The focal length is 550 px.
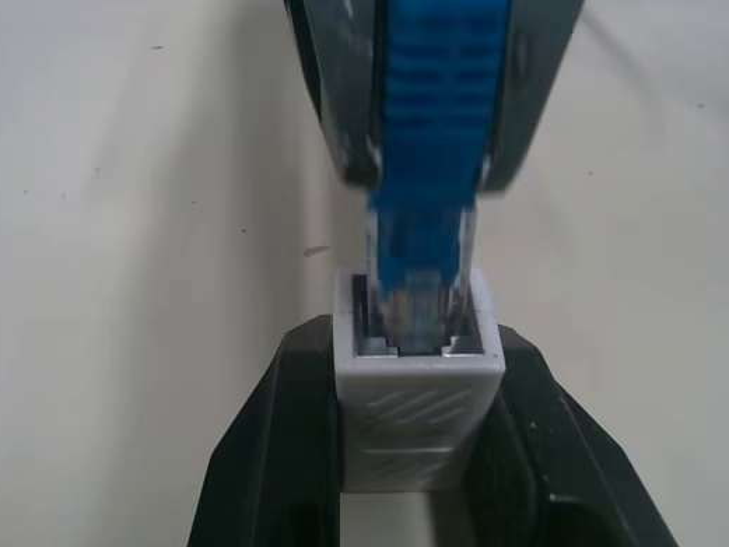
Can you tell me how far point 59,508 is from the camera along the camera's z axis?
86 mm

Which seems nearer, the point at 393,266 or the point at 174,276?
the point at 393,266

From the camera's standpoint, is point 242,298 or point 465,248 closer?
point 465,248

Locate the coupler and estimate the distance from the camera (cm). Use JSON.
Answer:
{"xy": [417, 398], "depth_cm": 6.9}

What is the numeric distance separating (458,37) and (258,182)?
9.4cm

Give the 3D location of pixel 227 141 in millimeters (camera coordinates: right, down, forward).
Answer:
(-38, -36, 152)

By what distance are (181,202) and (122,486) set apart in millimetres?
71

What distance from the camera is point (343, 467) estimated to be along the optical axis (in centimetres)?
8.0

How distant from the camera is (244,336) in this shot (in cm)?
10.8

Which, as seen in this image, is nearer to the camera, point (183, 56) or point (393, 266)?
point (393, 266)

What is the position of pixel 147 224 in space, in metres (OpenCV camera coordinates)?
(-0.052, -0.012, 0.130)

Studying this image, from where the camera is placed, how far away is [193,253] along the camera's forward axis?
124 millimetres

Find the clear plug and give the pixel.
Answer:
[417, 301]

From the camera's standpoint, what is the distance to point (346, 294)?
7.4cm

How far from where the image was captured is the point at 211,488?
60 millimetres

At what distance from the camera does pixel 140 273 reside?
4.69 inches

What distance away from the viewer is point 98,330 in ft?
0.355
